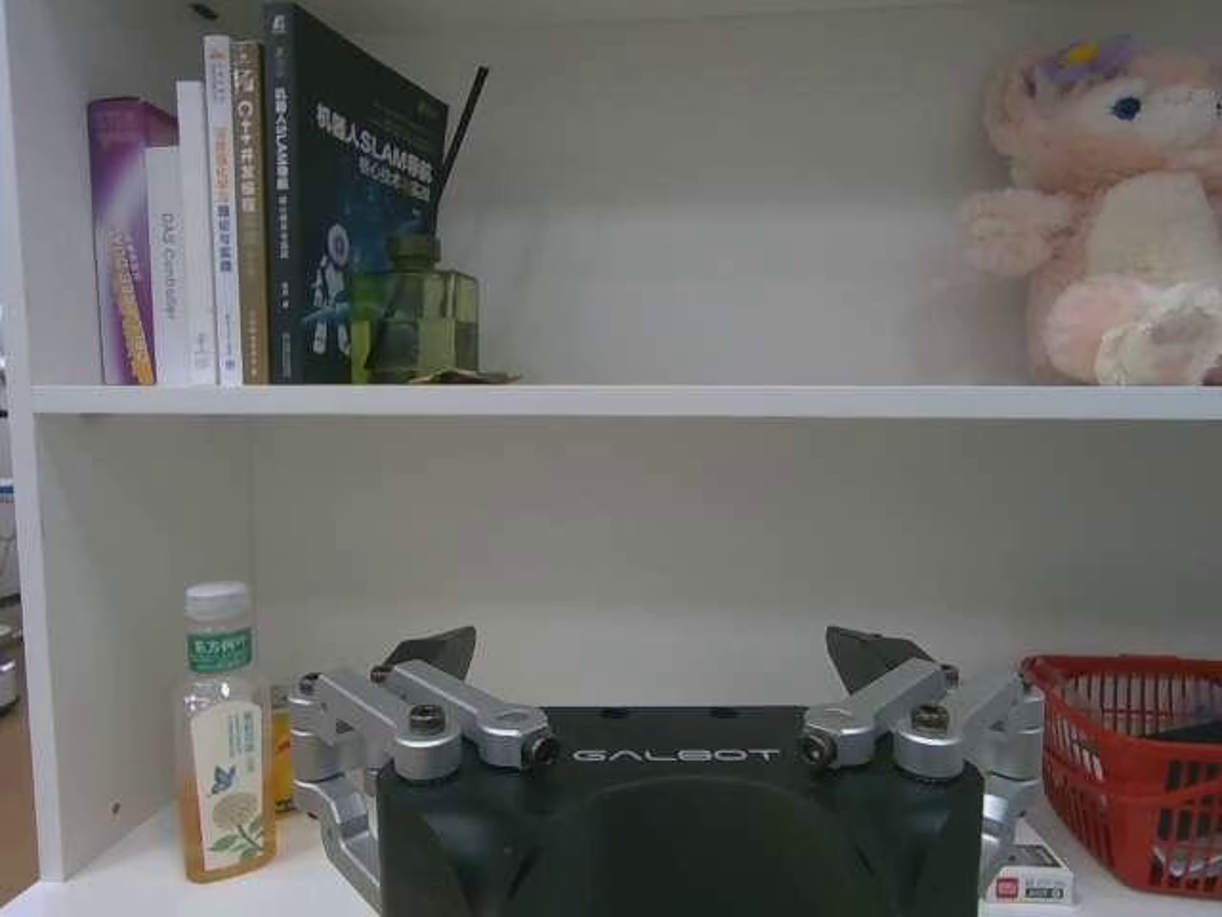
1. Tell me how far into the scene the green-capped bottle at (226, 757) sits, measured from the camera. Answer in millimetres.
Around 519 mm.
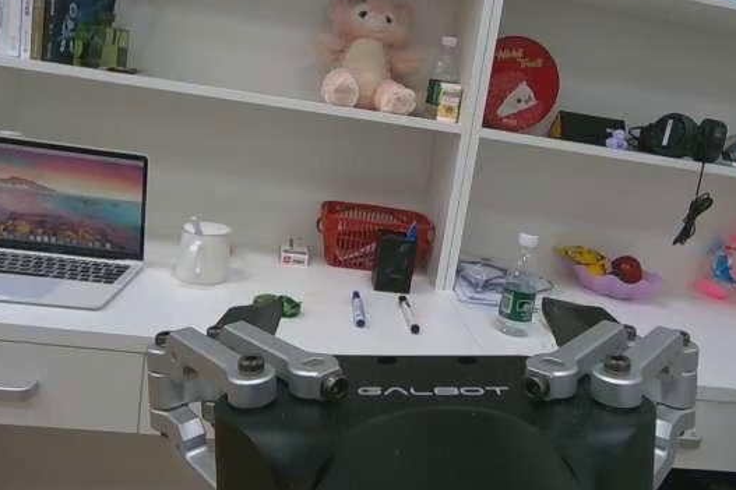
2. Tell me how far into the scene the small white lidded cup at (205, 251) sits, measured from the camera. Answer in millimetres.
Around 953 mm.
